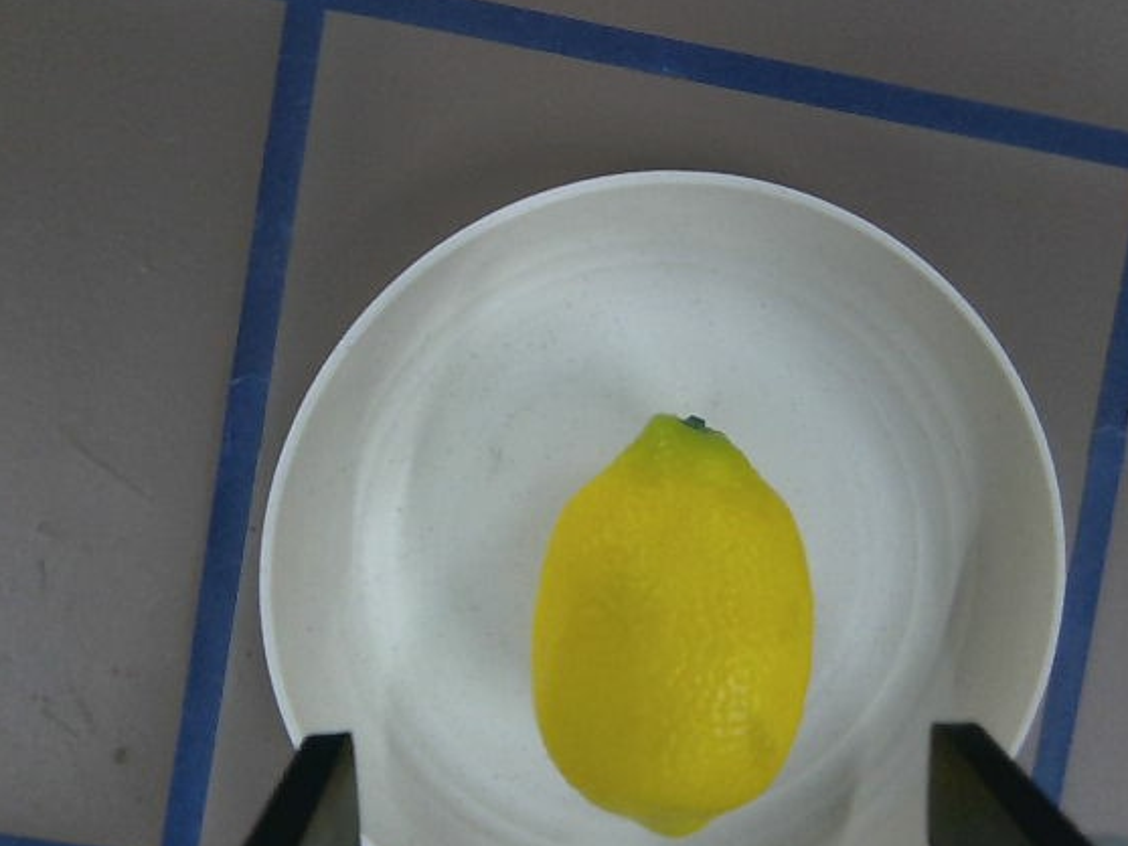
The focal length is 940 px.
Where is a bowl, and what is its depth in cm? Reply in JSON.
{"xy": [732, 300], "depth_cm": 25.0}
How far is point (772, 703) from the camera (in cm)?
19.5
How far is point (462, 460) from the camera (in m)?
0.248
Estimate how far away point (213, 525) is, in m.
0.249
